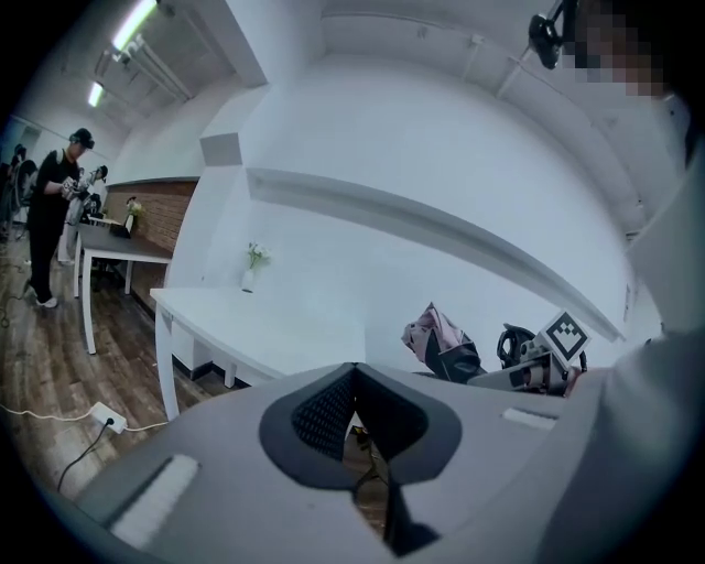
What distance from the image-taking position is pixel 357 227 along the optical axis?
92.9 cm

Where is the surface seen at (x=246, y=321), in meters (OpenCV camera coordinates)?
(-0.374, 0.141, 0.520)

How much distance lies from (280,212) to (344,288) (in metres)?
0.63

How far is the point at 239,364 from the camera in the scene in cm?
35.3

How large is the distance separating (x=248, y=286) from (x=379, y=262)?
0.79 metres

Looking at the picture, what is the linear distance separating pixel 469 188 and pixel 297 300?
1.17 metres

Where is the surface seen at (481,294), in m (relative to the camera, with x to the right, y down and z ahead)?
(0.795, 0.084, 0.871)

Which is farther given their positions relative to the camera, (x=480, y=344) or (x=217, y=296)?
(x=480, y=344)

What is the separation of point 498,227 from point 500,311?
1.743ft

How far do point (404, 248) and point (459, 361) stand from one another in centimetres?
78.9

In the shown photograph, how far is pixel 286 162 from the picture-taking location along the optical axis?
0.81 meters

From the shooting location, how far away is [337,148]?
2.582ft

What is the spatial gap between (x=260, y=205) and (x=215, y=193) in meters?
0.31

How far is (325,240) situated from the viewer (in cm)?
94.1

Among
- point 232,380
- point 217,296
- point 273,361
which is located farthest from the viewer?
point 232,380

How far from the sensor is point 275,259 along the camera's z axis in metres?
0.96

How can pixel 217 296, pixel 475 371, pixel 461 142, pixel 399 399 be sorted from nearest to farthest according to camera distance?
pixel 399 399 → pixel 475 371 → pixel 217 296 → pixel 461 142

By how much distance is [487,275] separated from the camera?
871 millimetres

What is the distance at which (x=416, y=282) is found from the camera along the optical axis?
0.90 m

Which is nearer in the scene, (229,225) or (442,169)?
(442,169)

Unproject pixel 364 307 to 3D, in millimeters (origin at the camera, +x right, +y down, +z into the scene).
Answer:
(65, 150, 919)

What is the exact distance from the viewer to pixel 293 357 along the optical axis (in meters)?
0.42

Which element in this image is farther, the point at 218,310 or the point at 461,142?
the point at 461,142
